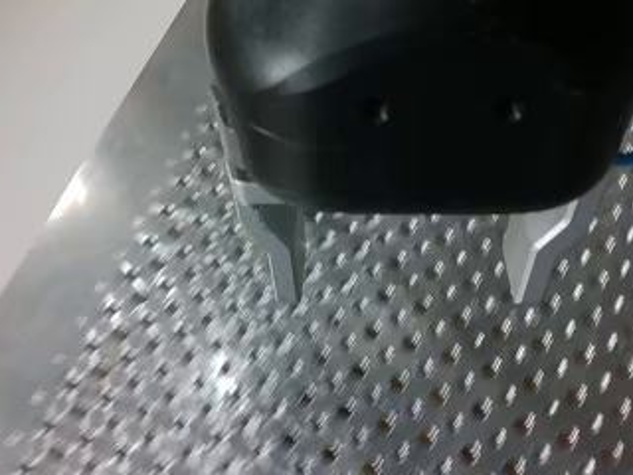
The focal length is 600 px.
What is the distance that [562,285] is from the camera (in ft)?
0.972

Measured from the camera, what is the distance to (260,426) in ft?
0.925

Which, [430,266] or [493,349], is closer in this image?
[493,349]

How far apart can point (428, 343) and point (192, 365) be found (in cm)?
11.6

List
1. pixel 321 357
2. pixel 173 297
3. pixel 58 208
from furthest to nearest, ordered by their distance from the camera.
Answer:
pixel 58 208, pixel 173 297, pixel 321 357

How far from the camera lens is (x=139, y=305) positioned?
1.042 feet

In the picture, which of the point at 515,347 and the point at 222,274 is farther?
the point at 222,274

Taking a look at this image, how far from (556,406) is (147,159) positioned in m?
0.259

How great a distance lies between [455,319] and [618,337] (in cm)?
7.8

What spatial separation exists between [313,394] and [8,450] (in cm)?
14.4

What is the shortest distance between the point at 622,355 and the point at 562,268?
5.1cm

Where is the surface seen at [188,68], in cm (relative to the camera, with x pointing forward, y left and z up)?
(39.0, 8.0, 10.7)

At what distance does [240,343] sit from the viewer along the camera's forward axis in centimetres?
30.2

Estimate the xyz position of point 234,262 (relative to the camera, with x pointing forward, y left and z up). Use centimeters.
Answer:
(32.3, 4.3, -1.3)

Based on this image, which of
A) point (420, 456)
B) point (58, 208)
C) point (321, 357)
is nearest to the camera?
point (420, 456)

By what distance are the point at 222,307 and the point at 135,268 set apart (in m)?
0.054

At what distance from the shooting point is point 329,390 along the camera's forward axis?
286 millimetres

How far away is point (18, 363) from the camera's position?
0.310 m

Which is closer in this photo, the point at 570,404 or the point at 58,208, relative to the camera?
the point at 570,404

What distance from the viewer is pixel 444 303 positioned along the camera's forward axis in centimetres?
29.9

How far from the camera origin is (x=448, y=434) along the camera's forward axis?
271 millimetres

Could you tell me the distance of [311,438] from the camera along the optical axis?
10.89 inches

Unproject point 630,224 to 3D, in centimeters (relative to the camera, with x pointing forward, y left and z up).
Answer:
(30.7, -16.5, 0.7)
